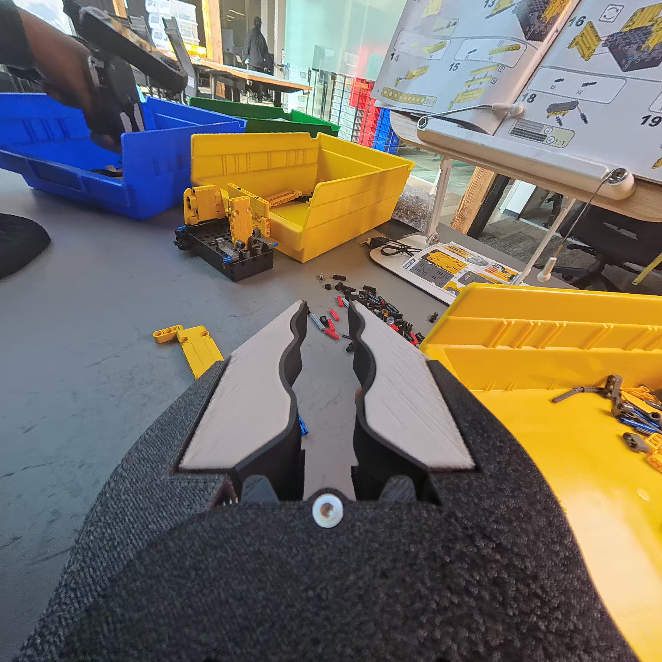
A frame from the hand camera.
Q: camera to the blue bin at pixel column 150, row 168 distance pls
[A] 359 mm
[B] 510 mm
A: [A]
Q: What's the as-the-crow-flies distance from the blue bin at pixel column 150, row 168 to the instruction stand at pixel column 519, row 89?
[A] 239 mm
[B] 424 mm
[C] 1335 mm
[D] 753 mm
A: [B]
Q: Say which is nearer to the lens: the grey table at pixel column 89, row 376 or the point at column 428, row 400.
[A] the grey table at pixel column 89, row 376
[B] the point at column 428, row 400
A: [B]
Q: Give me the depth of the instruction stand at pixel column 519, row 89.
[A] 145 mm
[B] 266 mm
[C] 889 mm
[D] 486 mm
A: [B]
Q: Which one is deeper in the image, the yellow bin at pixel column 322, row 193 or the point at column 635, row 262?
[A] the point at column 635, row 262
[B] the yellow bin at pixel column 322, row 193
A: [A]
